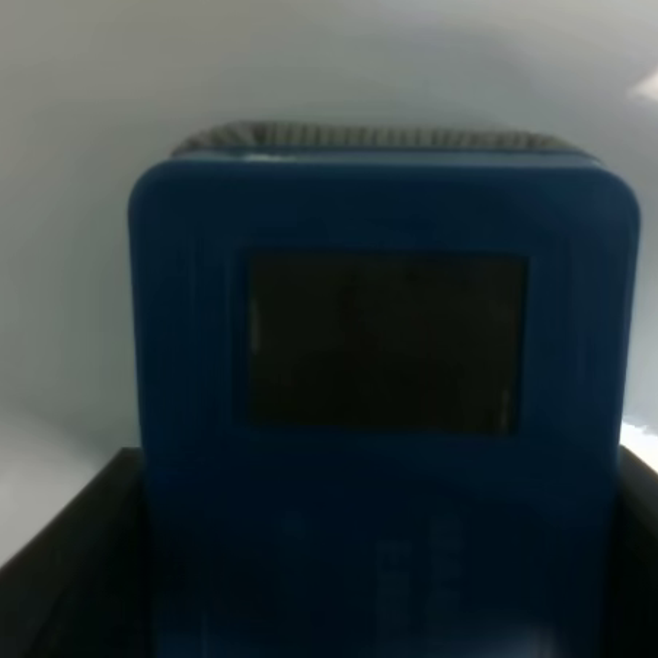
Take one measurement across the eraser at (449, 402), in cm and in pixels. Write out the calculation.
Physical size ≈ 5.2 cm
Edges: (140, 402), (620, 402)
Size in the image = 620 - 140 = 480 px
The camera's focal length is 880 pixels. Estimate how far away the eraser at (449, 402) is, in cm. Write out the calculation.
Depth = focal length · physical size / size in the image = 880 · 5.2 / 480 = 9.5 cm
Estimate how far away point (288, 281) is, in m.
0.09
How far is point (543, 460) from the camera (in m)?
0.10
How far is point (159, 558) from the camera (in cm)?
10.2
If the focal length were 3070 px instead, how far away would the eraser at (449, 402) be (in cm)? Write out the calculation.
Depth = focal length · physical size / size in the image = 3070 · 5.2 / 480 = 33.3 cm
